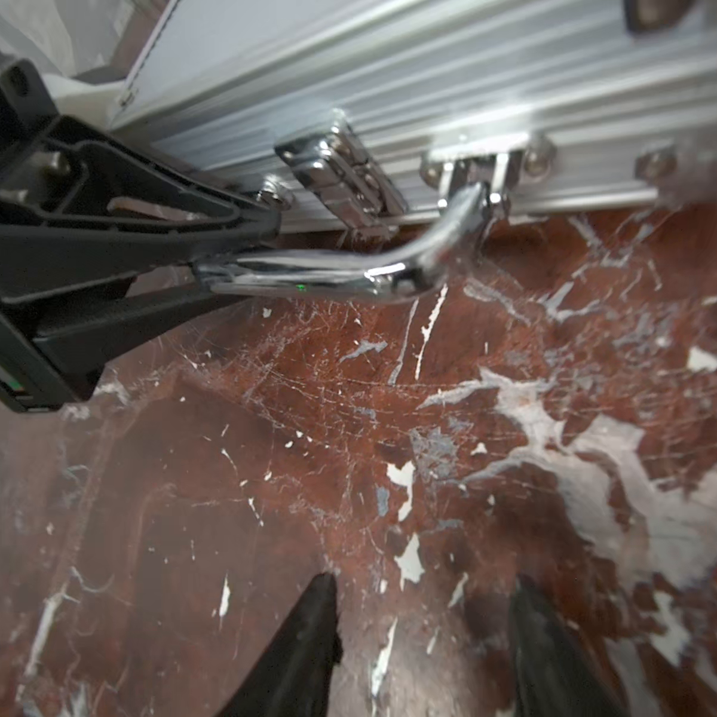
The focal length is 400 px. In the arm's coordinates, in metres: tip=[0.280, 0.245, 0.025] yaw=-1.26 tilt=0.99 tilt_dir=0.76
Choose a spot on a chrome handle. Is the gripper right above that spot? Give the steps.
Chrome handle: pixel (395, 275)
Going straight down, the gripper lands at: (462, 582)
Gap right in the image ~ 0.010 m, after correcting for the viewing angle (in raw pixels, the point is left of the landing spot)
Gap up in the image ~ 0.063 m
Image right, in the arm's axes = (cos(yaw), sin(yaw)) = (cos(-1.26), sin(-1.26)) = (0.306, -0.952)
Image up, in the arm's axes = (-sin(yaw), cos(yaw)) = (0.952, 0.306)
Move = gap right * image right + gap up * image up = 0.010 * (0.306, -0.952) + 0.063 * (0.952, 0.306) = (0.063, 0.010) m
Goal = tip + move = (0.280, 0.245) + (0.063, 0.010) = (0.343, 0.255) m
Distance to move = sqrt(0.063**2 + 0.010**2) = 0.064 m
Lined up (within 0.02 m)? 0.064 >= 0.02, so no
